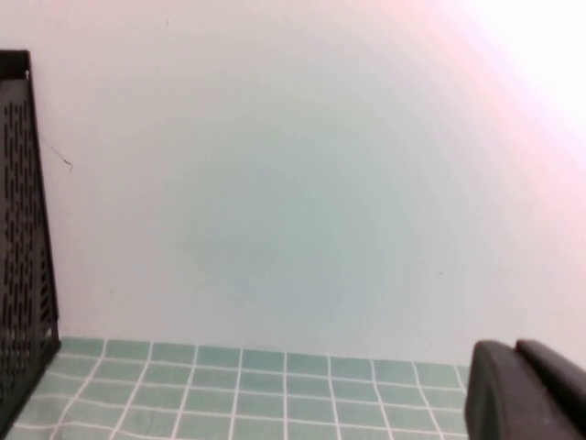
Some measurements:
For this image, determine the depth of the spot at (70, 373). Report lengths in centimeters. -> roughly 46.0 cm
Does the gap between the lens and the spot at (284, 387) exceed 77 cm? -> no
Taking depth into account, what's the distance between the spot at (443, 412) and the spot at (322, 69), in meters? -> roughly 0.297 m
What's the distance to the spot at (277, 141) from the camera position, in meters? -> roughly 0.460 m
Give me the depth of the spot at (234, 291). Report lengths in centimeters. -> roughly 50.4 cm
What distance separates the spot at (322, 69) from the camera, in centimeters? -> roughly 44.2 cm
